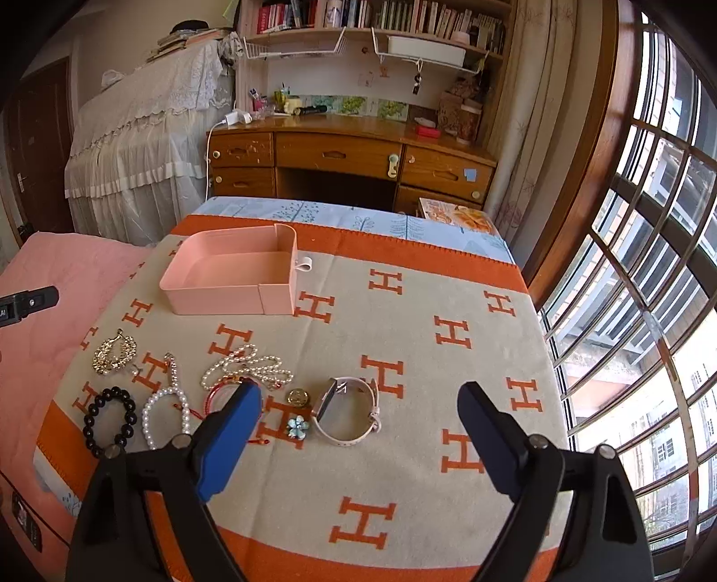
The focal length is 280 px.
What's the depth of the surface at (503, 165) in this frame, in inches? Approximately 30.4 inches.
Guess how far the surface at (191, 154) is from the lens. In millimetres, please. Approximately 933 millimetres.
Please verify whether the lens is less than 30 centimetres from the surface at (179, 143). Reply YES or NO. NO.
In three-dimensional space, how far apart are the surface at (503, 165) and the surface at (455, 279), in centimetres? Approximately 69.3 centimetres.
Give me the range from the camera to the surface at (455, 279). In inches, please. Approximately 15.7 inches.
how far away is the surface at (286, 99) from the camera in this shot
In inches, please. Approximately 42.2 inches.
